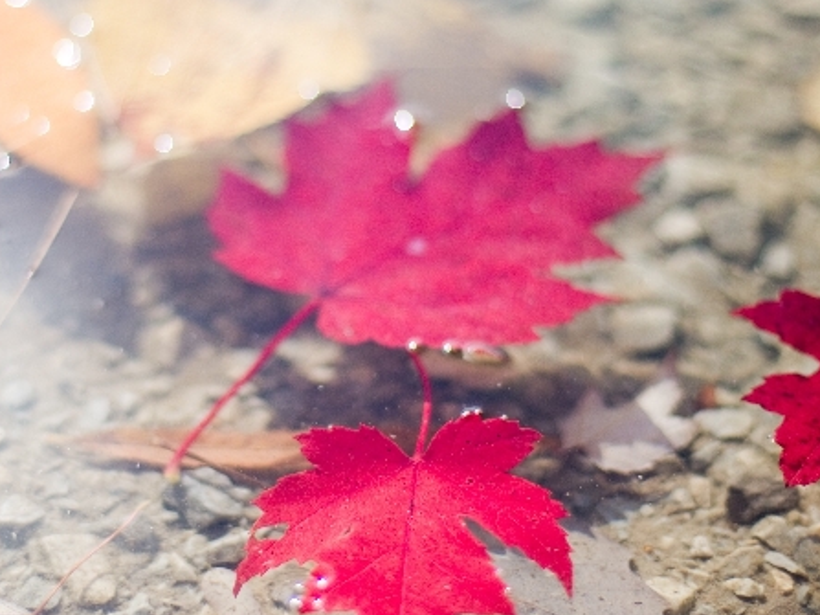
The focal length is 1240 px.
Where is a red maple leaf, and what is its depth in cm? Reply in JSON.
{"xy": [421, 230], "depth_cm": 25.8}
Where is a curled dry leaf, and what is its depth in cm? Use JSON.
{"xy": [215, 57], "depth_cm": 31.5}
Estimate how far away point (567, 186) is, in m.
0.262
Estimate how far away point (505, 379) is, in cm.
26.2
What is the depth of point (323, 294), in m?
0.257
